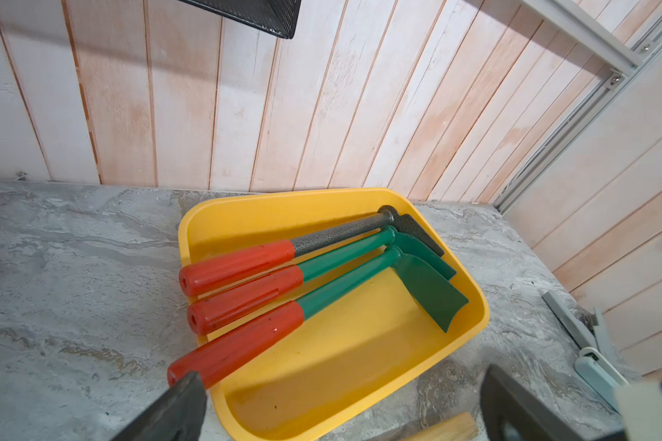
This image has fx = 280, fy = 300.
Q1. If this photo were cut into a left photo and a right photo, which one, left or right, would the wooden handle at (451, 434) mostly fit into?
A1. right

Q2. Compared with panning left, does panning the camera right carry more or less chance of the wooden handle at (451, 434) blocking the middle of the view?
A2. more

